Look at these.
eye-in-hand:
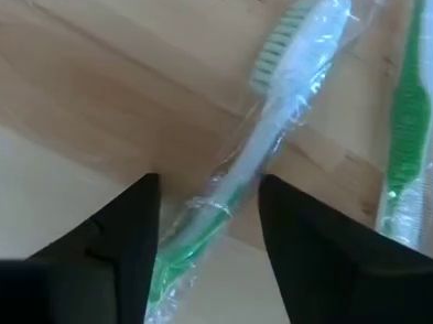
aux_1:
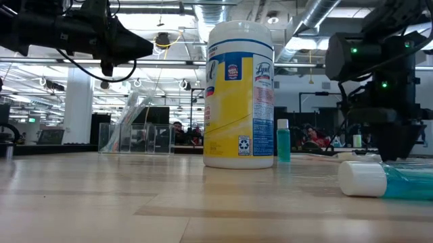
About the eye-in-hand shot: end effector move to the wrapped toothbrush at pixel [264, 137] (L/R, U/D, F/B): Right 1.6cm, up 1.5cm, forward 0.3cm.
